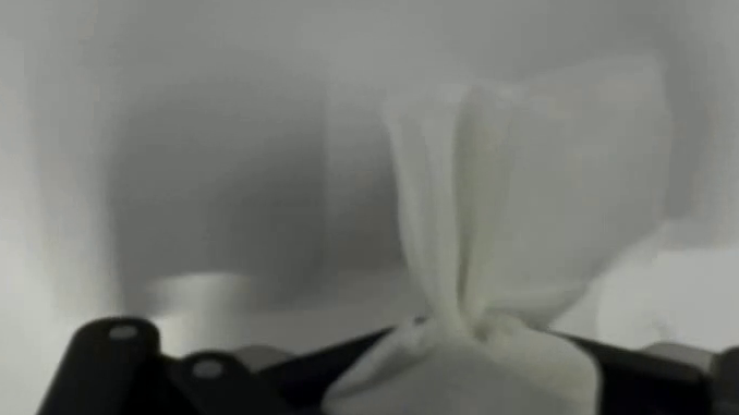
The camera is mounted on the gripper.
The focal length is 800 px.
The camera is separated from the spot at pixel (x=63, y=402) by 0.102 metres.
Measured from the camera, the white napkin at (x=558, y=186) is 0.152 metres away.
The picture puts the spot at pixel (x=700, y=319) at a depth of 0.185 metres.
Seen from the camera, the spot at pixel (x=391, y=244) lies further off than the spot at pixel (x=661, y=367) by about 0.038 metres.
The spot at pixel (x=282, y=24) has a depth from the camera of 0.139 metres.
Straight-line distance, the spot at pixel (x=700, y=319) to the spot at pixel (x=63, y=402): 0.140 metres.
